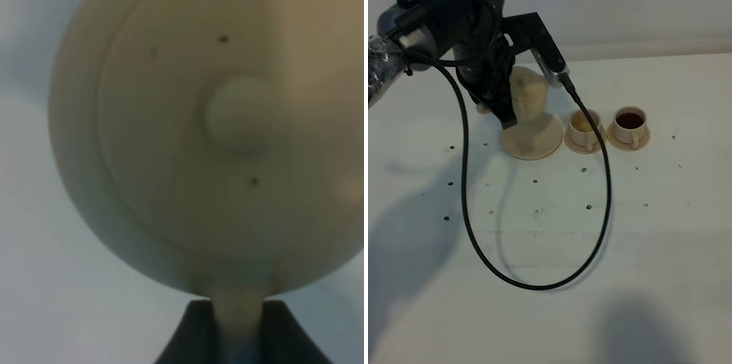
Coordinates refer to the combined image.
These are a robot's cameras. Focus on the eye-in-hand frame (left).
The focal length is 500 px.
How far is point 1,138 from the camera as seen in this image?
296 millimetres

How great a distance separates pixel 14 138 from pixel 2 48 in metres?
0.048

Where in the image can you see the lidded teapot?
[239, 131]

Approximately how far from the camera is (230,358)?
0.104 metres

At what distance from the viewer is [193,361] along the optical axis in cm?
9.1

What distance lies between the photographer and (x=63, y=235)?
0.297 m

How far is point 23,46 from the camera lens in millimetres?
274

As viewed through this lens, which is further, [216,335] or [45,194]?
[45,194]

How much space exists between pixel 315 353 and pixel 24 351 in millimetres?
281

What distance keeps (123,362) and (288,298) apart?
0.375 feet

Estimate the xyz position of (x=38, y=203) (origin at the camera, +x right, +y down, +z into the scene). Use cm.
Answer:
(-8.2, 1.3, 29.8)

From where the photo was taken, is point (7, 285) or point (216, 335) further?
point (7, 285)

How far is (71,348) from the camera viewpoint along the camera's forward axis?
1.040 feet

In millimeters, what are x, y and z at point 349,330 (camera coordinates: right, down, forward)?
(83, 73, 245)

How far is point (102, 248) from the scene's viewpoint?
0.949 feet

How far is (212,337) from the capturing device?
101 millimetres

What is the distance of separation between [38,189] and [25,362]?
0.120 meters

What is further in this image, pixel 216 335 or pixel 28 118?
pixel 28 118

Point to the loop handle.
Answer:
(239,321)
